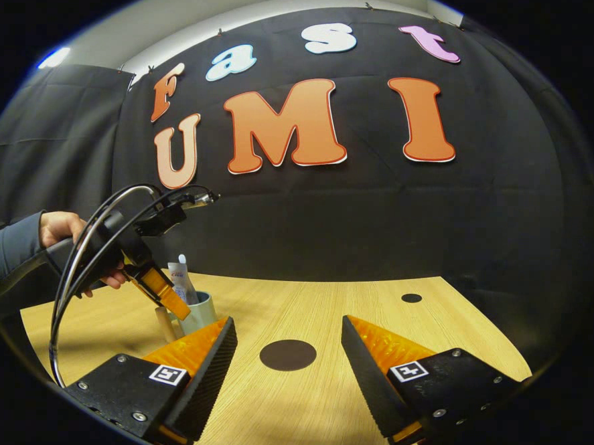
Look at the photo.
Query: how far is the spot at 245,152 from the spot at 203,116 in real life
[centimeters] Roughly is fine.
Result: 28 cm.
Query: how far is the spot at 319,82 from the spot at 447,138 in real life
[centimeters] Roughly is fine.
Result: 42 cm.
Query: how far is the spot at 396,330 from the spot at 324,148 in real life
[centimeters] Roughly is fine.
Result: 54 cm.
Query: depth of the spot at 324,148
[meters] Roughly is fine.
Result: 0.57 m.
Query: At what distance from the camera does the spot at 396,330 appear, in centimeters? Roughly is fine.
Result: 34 cm.
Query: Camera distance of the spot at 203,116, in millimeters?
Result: 667 mm.
